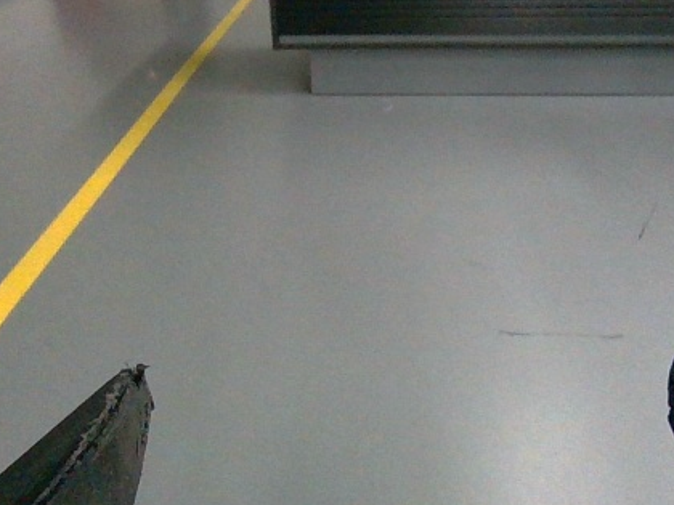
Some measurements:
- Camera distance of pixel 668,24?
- 5.4 feet
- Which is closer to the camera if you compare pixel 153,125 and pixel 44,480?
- pixel 44,480
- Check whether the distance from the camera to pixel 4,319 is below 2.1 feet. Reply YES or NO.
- NO
